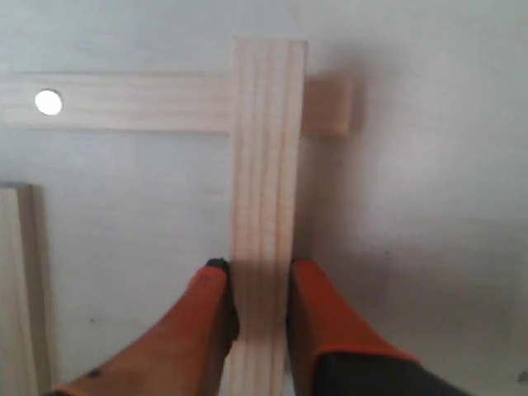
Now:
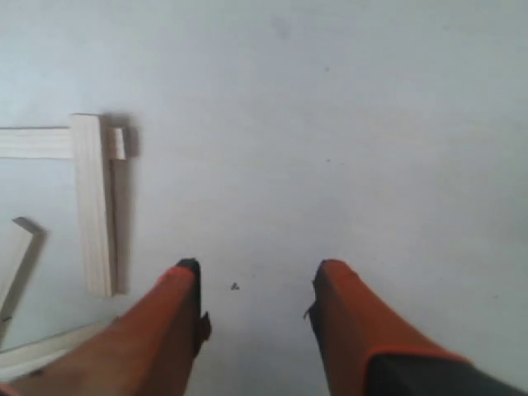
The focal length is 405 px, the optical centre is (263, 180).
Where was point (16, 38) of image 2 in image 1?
out of view
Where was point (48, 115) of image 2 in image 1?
[173, 48]
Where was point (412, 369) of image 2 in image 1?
on the gripper
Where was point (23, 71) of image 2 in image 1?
out of view
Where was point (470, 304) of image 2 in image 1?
out of view
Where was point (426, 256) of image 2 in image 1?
out of view
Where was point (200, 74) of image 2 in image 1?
out of view
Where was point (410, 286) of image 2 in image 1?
out of view
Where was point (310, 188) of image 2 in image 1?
out of view
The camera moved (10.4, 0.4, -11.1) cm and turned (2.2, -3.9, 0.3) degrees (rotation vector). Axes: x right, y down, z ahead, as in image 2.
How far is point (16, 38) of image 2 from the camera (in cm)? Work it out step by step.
Match in image 1: out of view, so can't triangulate
Depth: about 23.2 cm
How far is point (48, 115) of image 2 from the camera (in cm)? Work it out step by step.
Match in image 1: (173, 48)
Lens distortion: small
Without the rotation = (173, 48) rotated by (-2.2, 3.9, -0.3) degrees = (202, 67)
Shift in x = 202 - 48 = 154 px
Pixels from centre = 202 - 263 = -61 px
Depth = (focal length * move right - pixels from centre * move ahead) / shift = (405 * 10.4 - (-61) * (-11.1)) / 154 = (4212 - 677.1) / 154 = 3534.9 / 154 = 23.0 cm
